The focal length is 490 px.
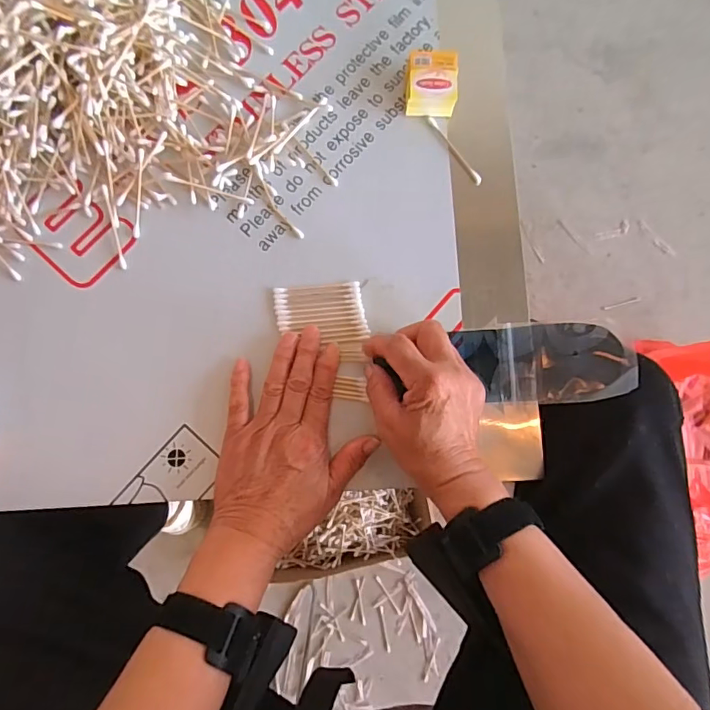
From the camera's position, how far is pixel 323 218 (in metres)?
0.42

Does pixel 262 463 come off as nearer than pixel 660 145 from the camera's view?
Yes

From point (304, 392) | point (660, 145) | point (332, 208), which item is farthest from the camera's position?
point (660, 145)

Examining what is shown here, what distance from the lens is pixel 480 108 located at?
0.43 metres

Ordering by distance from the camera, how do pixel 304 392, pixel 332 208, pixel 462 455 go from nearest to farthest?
pixel 462 455 → pixel 304 392 → pixel 332 208

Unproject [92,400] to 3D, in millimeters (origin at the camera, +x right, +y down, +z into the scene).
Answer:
(-211, 37, 395)

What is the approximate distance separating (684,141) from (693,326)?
0.35m

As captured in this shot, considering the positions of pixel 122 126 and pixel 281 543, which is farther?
pixel 122 126

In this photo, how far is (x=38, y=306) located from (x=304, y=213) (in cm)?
23.2

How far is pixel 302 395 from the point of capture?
1.247ft

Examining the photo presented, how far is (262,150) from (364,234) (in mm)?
110

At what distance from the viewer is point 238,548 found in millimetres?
334

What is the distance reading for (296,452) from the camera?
0.36 m

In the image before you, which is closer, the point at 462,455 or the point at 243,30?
the point at 462,455

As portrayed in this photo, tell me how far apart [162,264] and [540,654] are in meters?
0.39

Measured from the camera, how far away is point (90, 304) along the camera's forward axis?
16.00 inches

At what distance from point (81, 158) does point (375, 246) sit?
10.08 inches

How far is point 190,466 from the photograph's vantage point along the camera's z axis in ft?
1.28

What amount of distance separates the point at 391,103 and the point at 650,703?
0.45 m

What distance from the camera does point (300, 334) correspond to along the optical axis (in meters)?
0.39

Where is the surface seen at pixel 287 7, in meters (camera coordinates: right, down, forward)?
(-0.061, -0.312, 0.442)

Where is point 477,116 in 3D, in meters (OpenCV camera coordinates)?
(0.107, -0.208, 0.429)

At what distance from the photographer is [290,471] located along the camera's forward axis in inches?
14.06
